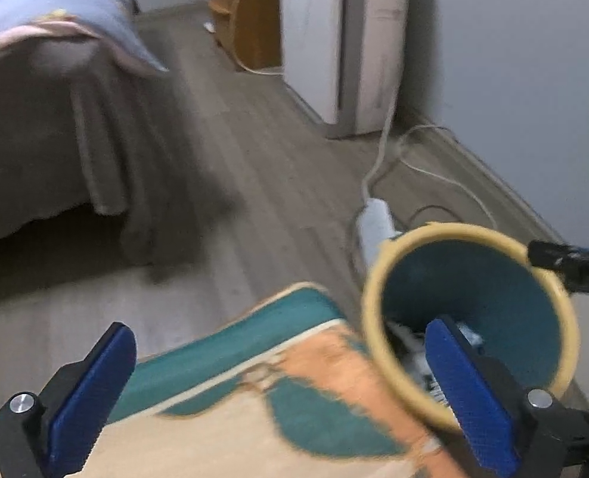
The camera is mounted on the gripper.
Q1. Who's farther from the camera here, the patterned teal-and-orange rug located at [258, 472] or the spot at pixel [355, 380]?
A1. That's the spot at pixel [355, 380].

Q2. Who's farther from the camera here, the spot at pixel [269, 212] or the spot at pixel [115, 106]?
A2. That's the spot at pixel [269, 212].

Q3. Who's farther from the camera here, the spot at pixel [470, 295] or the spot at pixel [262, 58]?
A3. That's the spot at pixel [262, 58].

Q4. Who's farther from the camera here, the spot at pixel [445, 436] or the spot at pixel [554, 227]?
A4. That's the spot at pixel [554, 227].

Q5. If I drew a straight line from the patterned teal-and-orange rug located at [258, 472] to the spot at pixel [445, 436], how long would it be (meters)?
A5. roughly 0.18 m

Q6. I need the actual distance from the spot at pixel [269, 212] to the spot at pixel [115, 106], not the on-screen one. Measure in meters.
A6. Roughly 0.42 m.

